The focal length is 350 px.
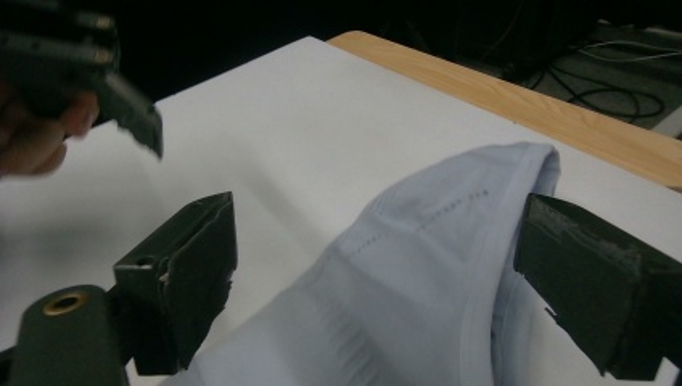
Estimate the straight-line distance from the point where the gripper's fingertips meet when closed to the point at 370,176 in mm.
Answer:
226

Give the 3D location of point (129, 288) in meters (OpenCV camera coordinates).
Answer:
(-0.037, 0.017, 0.061)

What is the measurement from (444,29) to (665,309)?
1.673m

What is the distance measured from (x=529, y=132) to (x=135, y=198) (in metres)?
0.410

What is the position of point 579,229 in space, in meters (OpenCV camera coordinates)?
(0.050, 0.008, 0.073)

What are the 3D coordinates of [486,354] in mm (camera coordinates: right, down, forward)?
(68, 75, 161)

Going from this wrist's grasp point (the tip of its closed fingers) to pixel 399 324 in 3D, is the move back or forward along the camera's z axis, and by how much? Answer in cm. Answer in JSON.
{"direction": "forward", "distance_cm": 7.3}

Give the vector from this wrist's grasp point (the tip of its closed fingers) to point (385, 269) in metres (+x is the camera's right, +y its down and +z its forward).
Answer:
(0.018, 0.039, 0.095)

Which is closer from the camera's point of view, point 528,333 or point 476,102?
point 528,333

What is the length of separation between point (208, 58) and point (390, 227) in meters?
0.905

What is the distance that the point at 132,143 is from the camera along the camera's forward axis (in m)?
0.442

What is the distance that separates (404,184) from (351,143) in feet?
0.497

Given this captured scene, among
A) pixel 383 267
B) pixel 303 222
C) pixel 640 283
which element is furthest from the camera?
pixel 303 222

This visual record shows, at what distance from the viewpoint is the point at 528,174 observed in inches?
8.54

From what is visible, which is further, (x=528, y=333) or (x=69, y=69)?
(x=528, y=333)

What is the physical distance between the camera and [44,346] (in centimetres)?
5.0

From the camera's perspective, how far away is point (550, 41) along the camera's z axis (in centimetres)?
144.9

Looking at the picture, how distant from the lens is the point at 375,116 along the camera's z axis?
16.04 inches

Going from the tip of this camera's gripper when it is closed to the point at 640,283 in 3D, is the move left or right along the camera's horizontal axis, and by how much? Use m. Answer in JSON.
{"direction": "right", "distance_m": 0.043}

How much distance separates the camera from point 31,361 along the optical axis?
47 millimetres

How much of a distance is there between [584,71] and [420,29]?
766 mm

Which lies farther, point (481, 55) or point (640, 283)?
point (481, 55)

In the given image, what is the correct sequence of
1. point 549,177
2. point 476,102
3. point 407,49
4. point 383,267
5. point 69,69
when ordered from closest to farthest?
1. point 69,69
2. point 383,267
3. point 549,177
4. point 476,102
5. point 407,49

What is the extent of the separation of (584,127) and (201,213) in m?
0.424

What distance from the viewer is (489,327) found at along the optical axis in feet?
0.561

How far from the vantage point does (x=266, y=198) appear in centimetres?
33.6

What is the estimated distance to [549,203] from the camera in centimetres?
8.3
